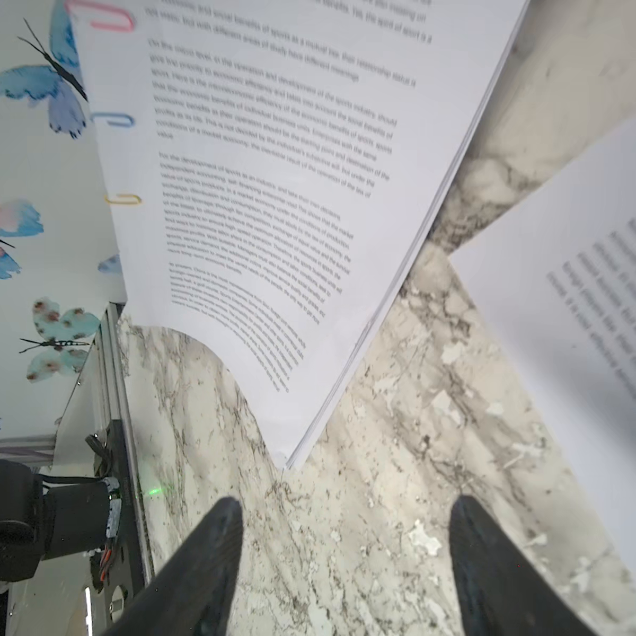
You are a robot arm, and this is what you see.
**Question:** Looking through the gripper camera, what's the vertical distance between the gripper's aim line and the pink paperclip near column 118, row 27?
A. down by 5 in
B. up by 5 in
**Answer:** B.

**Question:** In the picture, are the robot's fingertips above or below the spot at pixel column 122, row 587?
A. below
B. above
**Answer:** B.

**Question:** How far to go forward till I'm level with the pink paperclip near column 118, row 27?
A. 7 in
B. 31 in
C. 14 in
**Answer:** A.

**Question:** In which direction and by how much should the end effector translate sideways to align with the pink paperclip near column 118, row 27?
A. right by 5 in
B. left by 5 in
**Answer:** B.

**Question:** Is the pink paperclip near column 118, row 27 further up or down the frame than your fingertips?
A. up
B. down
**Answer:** A.

